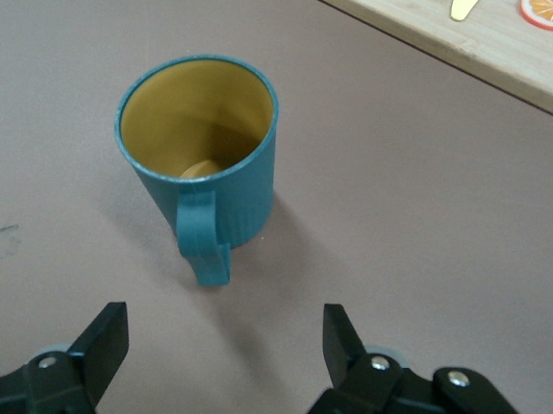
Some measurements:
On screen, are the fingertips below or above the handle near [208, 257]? In the frame, the fingertips are below the handle near [208, 257].
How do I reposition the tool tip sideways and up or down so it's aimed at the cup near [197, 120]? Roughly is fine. Left 2 centimeters, up 10 centimeters.
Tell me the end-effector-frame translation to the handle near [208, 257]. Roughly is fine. Go 1 centimeter to the left, 3 centimeters up and 2 centimeters forward.
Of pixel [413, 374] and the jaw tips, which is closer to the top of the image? The jaw tips are closer to the top edge than pixel [413, 374].
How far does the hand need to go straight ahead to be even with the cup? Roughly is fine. 9 centimeters.
